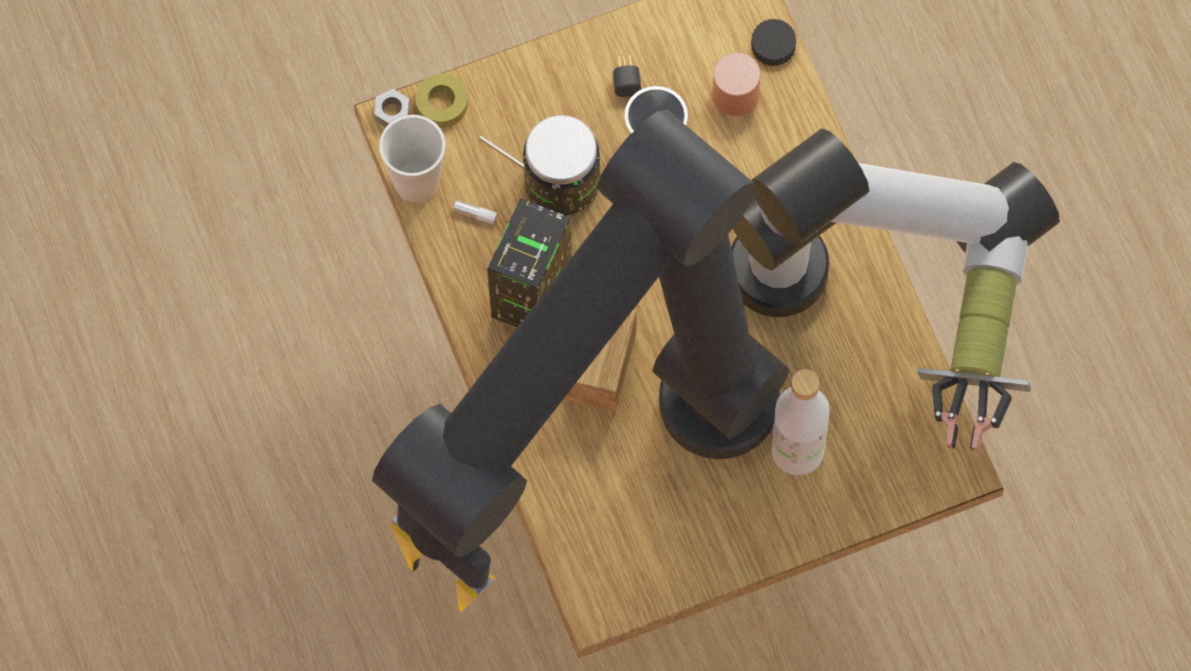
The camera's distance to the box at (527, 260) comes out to 494 centimetres.
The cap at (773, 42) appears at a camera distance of 518 centimetres.
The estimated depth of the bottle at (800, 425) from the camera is 487 centimetres.
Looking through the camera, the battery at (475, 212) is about 512 centimetres away.
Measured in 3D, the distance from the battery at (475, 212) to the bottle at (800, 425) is 50 centimetres.
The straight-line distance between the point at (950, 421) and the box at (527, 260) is 50 centimetres.
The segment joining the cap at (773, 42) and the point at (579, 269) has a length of 98 centimetres.
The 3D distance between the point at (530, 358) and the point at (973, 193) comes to 81 centimetres.
